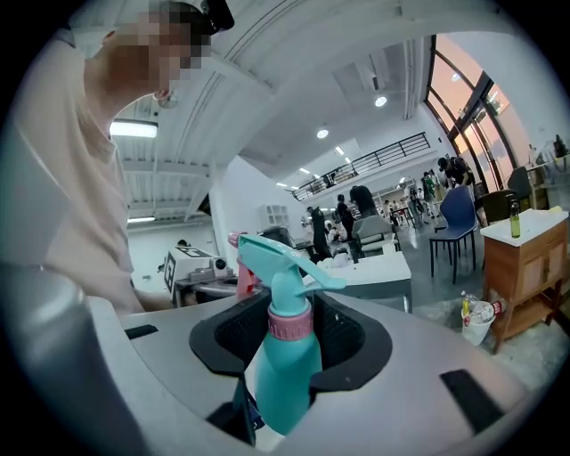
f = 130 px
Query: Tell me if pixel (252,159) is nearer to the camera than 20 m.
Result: yep
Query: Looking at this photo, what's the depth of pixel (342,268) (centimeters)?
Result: 96.2 cm or so.
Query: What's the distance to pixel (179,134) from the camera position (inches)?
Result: About 53.6 in from the camera.
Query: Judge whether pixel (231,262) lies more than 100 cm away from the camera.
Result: yep
